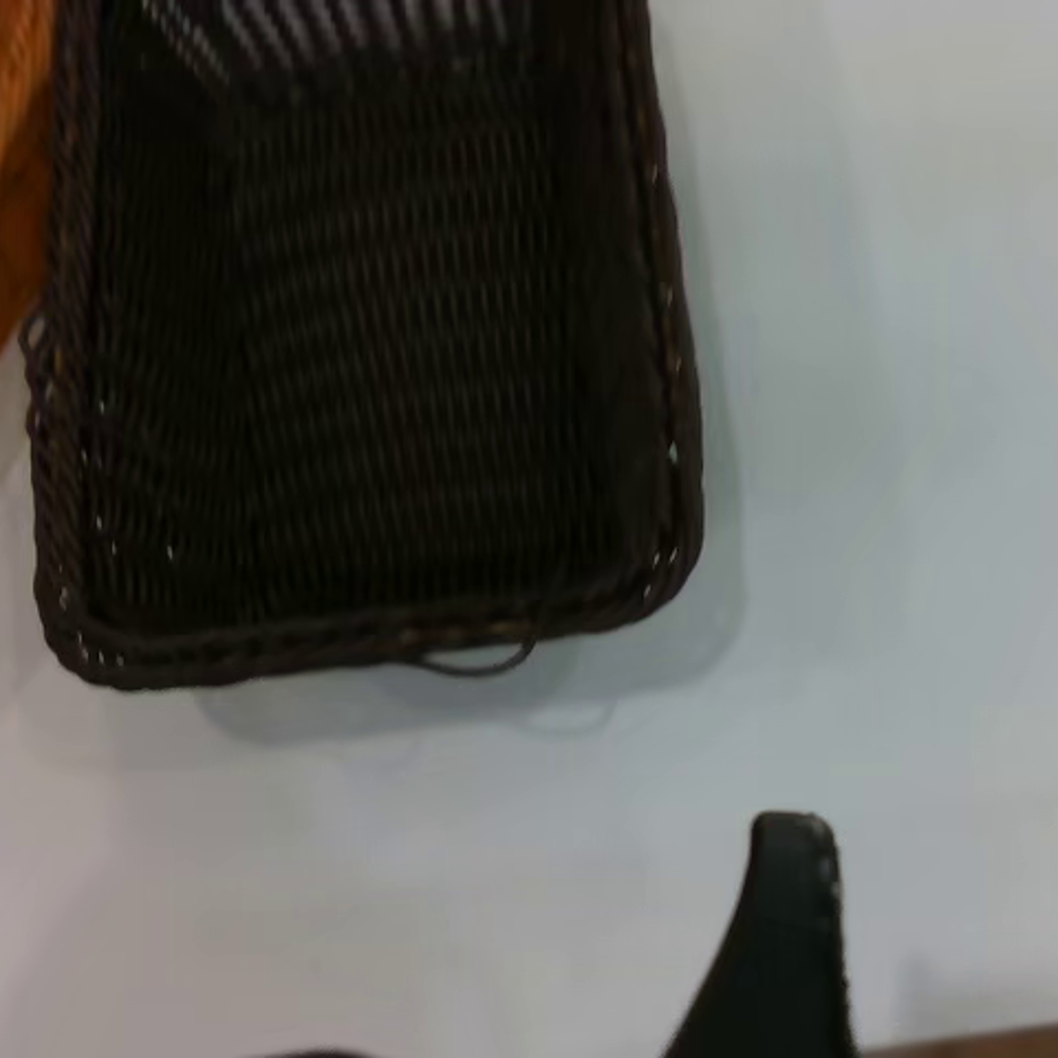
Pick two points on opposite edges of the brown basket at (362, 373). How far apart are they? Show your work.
Physical size: about 20.7 cm
Edge pixels: (25, 348), (685, 318)
Size in the image = sqrt((685 - 25)^2 + (348 - 318)^2) = 661 px
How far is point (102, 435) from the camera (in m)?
0.422
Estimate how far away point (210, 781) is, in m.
0.468
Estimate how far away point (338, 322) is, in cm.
50.9
